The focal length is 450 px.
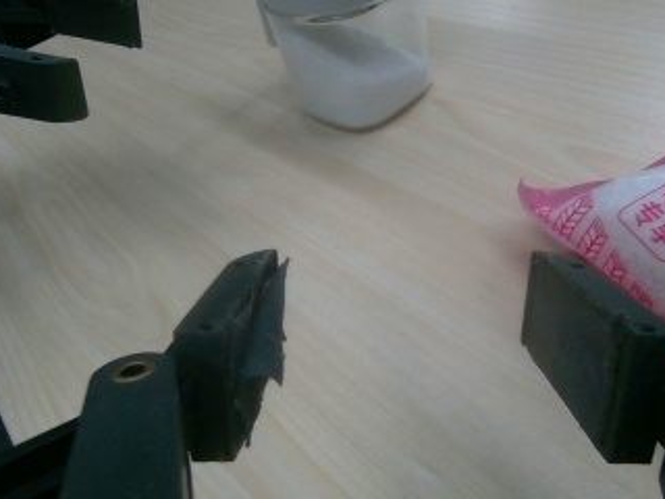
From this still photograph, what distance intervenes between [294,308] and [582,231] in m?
0.118

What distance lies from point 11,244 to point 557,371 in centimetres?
30.4

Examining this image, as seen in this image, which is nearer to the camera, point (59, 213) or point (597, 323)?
point (597, 323)

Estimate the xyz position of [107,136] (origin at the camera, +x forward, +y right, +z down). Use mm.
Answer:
(336, -162, -82)

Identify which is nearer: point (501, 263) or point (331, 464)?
point (331, 464)

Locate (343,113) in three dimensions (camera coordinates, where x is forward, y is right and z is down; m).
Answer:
(0.255, 0.007, -0.077)

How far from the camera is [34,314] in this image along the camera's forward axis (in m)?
0.233

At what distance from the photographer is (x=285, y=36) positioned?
0.782 feet

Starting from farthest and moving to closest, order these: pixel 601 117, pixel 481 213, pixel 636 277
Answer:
pixel 601 117, pixel 481 213, pixel 636 277

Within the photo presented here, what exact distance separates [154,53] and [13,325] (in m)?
0.284

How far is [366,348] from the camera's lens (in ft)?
0.572

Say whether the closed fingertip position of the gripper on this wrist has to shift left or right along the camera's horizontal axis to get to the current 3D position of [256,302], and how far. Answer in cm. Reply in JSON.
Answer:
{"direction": "left", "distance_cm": 3.0}

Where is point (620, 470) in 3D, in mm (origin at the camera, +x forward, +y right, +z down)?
(127, 85, 65)

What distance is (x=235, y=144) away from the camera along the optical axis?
0.946 ft

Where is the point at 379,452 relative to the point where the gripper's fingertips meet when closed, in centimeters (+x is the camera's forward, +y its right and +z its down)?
(3.7, 0.0, 6.1)

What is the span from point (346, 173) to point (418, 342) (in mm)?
109

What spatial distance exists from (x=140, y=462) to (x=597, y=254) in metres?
0.155

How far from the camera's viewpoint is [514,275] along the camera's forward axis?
178 millimetres

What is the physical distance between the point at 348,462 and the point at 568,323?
0.100 meters

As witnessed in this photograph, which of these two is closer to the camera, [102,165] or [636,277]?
[636,277]

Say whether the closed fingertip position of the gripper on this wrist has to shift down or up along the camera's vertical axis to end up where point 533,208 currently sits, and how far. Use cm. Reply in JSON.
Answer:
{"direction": "up", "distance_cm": 2.2}

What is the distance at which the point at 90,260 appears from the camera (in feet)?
0.816

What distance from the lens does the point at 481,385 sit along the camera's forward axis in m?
0.154

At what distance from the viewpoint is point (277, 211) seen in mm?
238

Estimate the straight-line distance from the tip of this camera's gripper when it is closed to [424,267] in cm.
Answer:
8.4

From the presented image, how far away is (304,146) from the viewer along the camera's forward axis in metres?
0.270

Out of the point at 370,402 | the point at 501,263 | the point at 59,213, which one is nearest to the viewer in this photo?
the point at 370,402
